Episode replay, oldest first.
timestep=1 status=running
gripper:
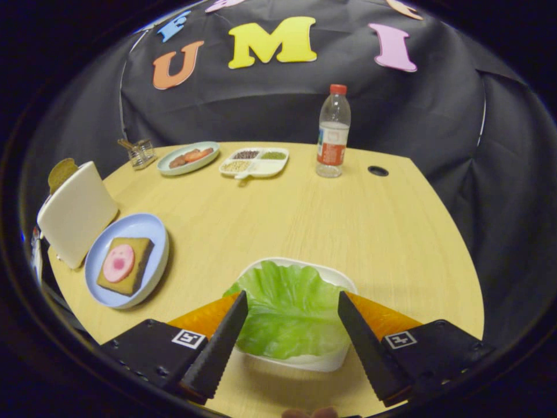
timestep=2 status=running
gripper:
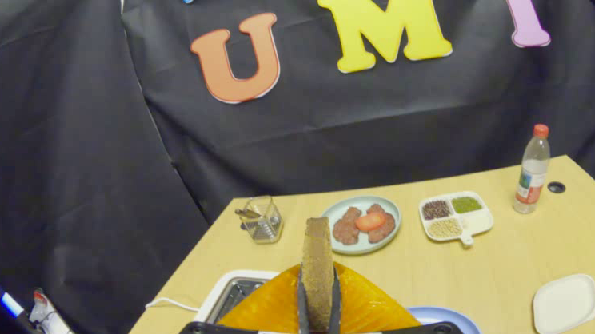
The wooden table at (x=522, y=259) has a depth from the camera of 315 mm.
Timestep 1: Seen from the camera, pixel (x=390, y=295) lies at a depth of 173 mm.
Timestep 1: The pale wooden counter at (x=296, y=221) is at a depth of 299 mm.
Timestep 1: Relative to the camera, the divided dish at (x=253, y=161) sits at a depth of 459 mm.
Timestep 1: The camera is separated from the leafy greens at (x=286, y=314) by 166 mm.
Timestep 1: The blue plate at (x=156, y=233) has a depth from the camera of 277 mm.
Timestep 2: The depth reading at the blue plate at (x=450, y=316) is 275 mm.
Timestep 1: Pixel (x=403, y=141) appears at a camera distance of 579 mm.
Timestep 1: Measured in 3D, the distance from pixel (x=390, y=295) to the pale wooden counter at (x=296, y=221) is 191 mm.
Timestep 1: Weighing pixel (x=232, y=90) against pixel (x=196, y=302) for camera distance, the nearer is pixel (x=196, y=302).
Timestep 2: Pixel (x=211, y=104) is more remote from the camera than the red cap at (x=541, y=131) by 539 mm.
